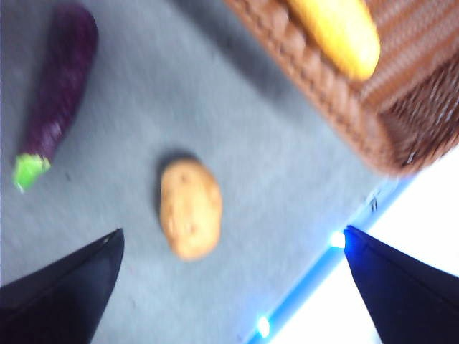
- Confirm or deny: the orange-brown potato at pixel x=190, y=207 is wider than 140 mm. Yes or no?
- No.
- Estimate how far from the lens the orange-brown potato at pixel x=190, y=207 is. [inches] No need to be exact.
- The camera is 11 in from the orange-brown potato at pixel x=190, y=207.
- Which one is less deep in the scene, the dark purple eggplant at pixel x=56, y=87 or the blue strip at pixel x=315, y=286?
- The dark purple eggplant is in front.
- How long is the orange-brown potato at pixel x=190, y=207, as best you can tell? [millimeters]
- My estimate is 94 mm.
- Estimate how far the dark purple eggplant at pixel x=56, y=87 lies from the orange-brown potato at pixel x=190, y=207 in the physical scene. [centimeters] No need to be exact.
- Close to 16 cm.
